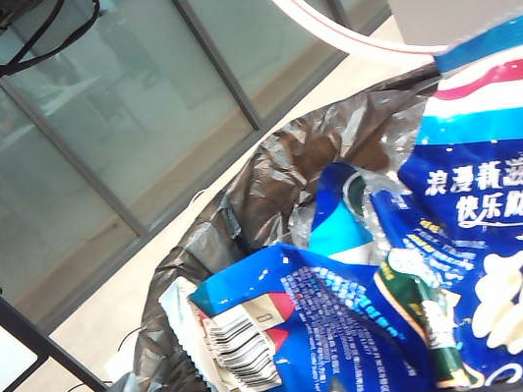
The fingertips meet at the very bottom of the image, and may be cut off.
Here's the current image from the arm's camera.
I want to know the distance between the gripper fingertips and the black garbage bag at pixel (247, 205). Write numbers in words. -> Seven inches.
